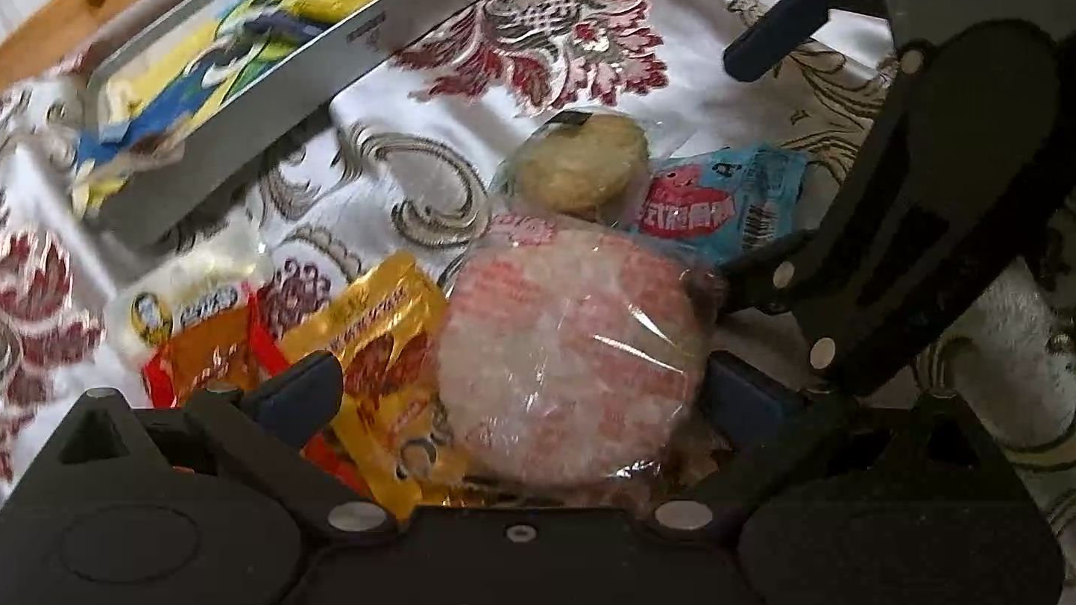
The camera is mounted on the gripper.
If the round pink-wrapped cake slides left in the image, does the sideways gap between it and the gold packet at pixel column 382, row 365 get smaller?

yes

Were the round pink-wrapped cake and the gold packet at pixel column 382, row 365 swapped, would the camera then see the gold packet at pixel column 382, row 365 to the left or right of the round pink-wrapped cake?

right

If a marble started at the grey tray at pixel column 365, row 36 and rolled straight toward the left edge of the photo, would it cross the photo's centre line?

no

